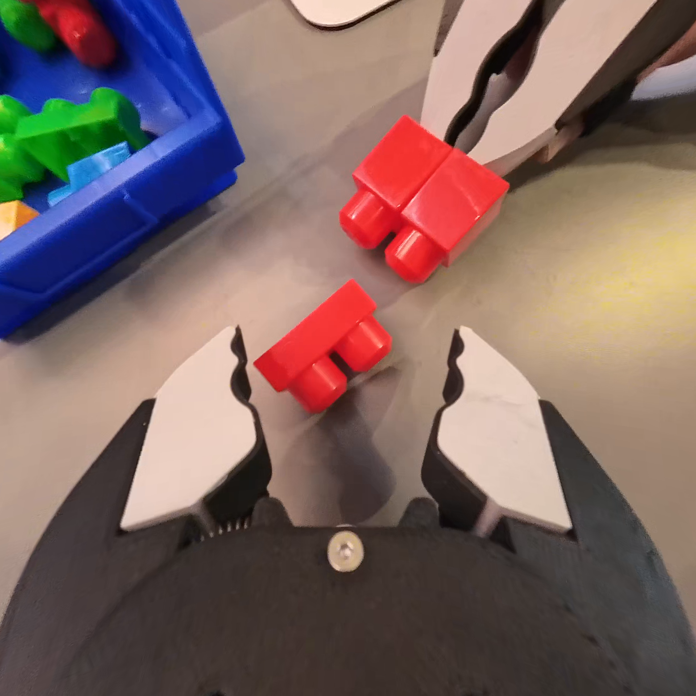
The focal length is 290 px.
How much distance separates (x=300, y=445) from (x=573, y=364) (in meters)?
0.154

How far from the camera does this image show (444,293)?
0.171m

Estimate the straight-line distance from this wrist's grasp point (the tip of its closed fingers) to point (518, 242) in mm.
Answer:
119

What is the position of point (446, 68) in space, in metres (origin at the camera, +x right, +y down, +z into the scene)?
(0.044, -0.126, 0.131)

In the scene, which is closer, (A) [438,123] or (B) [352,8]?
(A) [438,123]

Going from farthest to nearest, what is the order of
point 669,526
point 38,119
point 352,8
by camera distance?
point 352,8, point 38,119, point 669,526

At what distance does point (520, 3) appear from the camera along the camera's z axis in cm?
11.4

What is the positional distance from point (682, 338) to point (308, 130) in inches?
10.09

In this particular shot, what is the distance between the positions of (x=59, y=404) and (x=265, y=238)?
160 mm

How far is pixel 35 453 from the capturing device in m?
0.170

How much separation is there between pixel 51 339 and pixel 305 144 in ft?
0.684

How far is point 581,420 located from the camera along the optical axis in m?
0.152

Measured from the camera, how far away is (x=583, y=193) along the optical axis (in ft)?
0.581

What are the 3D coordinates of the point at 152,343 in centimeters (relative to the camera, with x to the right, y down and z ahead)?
(-12.0, -0.3, 17.9)

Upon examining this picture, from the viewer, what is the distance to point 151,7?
13.0cm

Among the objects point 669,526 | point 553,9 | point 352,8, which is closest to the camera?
point 553,9

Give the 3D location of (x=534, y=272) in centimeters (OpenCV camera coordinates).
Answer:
(10.8, -4.4, 17.0)

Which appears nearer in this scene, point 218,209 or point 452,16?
point 452,16

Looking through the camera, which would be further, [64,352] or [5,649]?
[64,352]

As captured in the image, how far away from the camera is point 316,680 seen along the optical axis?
3.7 cm

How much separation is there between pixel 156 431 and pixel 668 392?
0.747ft

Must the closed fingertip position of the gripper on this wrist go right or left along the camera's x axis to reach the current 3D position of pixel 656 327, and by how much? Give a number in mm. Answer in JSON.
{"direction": "right", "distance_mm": 167}

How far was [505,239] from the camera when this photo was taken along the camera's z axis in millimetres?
175

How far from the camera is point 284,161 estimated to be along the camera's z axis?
0.199 metres

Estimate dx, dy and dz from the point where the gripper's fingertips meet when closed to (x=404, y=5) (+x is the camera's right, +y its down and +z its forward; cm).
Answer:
(4.2, -24.6, 7.6)

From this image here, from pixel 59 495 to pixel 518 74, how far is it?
34.4 cm

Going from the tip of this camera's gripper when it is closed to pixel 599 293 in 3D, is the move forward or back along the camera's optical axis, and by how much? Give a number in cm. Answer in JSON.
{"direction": "forward", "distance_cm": 2.1}
